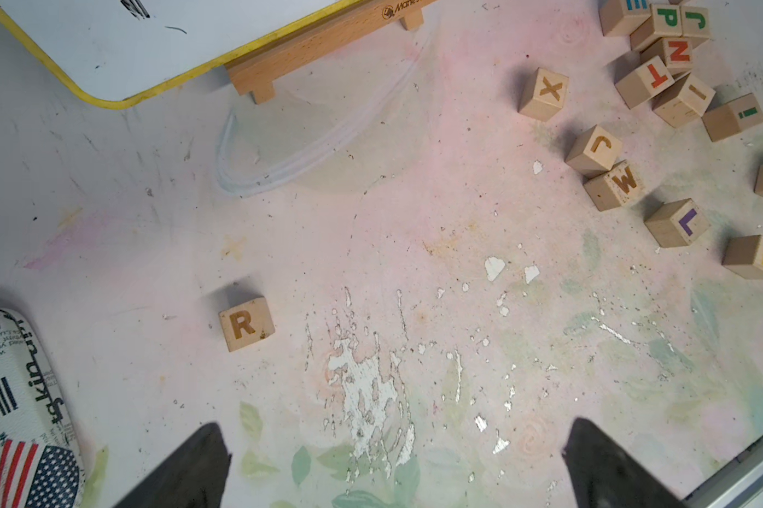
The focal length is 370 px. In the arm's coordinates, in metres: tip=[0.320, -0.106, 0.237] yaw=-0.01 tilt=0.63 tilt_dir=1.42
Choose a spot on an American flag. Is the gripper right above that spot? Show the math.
American flag: pixel (36, 477)
Spot straight below the gripper: (369, 323)
Gap right in the image ≈ -0.229 m
Gap up in the image ≈ -0.089 m
Image right, in the arm's axes = (cos(yaw), sin(yaw)) = (cos(-0.01), sin(-0.01)) = (1.000, -0.010)
Image up, in the arm's axes = (-sin(yaw), cos(yaw)) = (0.010, 1.000)
Move = gap right × image right + gap up × image up = -0.229 × (1.000, -0.010) + (-0.089) × (0.010, 1.000) = (-0.230, -0.087) m
New position = tip + move = (0.320, -0.106) + (-0.230, -0.087) = (0.090, -0.193) m
Distance to move = √((-0.230)² + (-0.087)²) = 0.246 m
Lined up (within 0.02 m)? 0.246 ≥ 0.02, so no
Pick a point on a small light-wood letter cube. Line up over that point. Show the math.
Small light-wood letter cube: pixel (598, 147)
Spot straight below the gripper: (369, 323)
Gap right in the image ≈ 0.202 m
Gap up in the image ≈ 0.141 m
Image right, in the arm's axes = (cos(yaw), sin(yaw)) = (cos(-0.01), sin(-0.01)) = (1.000, -0.010)
Image up, in the arm's axes = (-sin(yaw), cos(yaw)) = (0.010, 1.000)
Move = gap right × image right + gap up × image up = 0.202 × (1.000, -0.010) + 0.141 × (0.010, 1.000) = (0.203, 0.139) m
New position = tip + move = (0.320, -0.106) + (0.203, 0.139) = (0.523, 0.033) m
Distance to move = √(0.203² + 0.139²) = 0.246 m
Lined up before the move (within 0.02 m)? 0.246 ≥ 0.02, so no
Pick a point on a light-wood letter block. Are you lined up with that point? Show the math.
Light-wood letter block: pixel (248, 324)
Spot straight below the gripper: (369, 323)
Gap right in the image ≈ -0.092 m
Gap up in the image ≈ 0.004 m
Image right, in the arm's axes = (cos(yaw), sin(yaw)) = (cos(-0.01), sin(-0.01)) = (1.000, -0.010)
Image up, in the arm's axes = (-sin(yaw), cos(yaw)) = (0.010, 1.000)
Move = gap right × image right + gap up × image up = -0.092 × (1.000, -0.010) + 0.004 × (0.010, 1.000) = (-0.092, 0.005) m
New position = tip + move = (0.320, -0.106) + (-0.092, 0.005) = (0.228, -0.101) m
Distance to move = √((-0.092)² + 0.005²) = 0.092 m
Lined up (within 0.02 m)? 0.092 ≥ 0.02, so no
